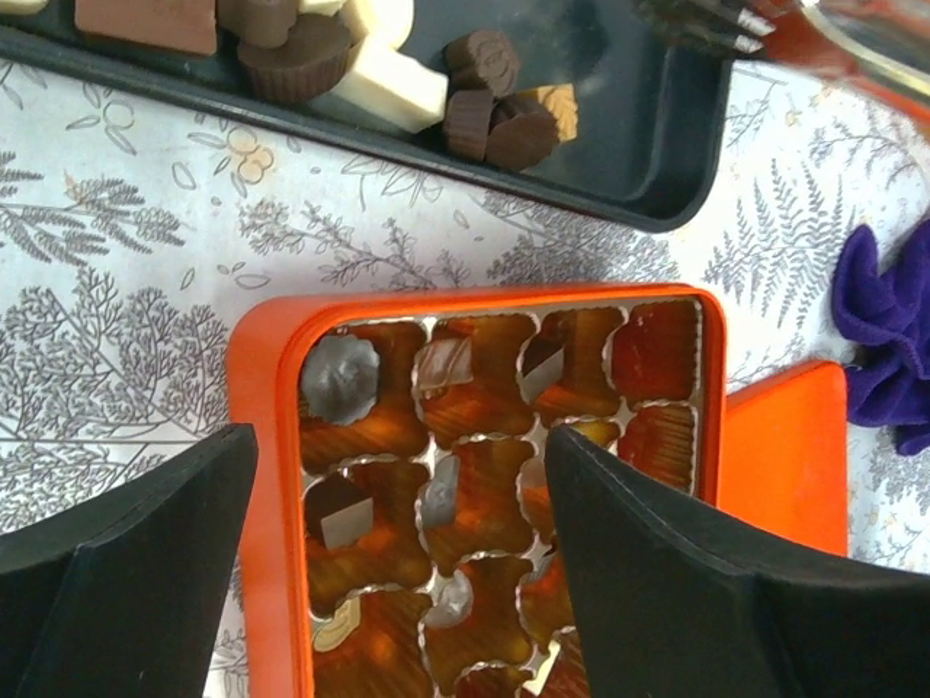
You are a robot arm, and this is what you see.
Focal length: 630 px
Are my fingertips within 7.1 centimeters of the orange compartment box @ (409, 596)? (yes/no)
No

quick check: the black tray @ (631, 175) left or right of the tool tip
right

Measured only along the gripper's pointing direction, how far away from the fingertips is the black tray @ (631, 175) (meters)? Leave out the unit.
0.168

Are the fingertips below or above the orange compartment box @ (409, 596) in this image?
Above

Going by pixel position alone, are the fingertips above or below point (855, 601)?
Above

